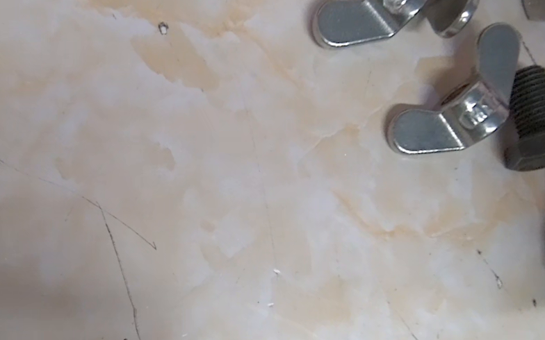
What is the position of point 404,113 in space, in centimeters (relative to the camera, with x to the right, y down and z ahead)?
(4.3, -1.7, 18.1)

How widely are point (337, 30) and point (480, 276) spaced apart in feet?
0.333

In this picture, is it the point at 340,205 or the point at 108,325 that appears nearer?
the point at 108,325

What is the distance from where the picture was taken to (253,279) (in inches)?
5.98

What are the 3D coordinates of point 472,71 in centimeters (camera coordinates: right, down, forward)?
(6.8, -3.1, 19.1)

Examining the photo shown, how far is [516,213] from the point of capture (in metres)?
0.204

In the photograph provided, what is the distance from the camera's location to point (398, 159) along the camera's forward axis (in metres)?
0.184

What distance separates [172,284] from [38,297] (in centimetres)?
4.0

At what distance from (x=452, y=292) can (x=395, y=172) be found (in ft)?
0.155

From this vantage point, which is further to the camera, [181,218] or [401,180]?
[401,180]

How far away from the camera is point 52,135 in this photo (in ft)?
0.431

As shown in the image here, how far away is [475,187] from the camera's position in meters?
0.197

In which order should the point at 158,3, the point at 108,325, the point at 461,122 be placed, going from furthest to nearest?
the point at 461,122, the point at 158,3, the point at 108,325

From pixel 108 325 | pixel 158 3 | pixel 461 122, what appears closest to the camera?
pixel 108 325

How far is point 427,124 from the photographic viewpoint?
0.598 ft

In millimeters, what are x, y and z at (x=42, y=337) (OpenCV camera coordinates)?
(-66, 45, 120)

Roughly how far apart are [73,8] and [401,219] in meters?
0.130

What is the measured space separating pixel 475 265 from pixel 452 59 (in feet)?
0.241

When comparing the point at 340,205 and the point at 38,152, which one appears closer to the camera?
the point at 38,152

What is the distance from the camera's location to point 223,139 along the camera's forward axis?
0.155 meters

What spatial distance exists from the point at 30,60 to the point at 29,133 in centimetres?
2.0

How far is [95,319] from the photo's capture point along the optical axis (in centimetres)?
12.7

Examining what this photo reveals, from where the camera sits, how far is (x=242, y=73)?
0.162 metres
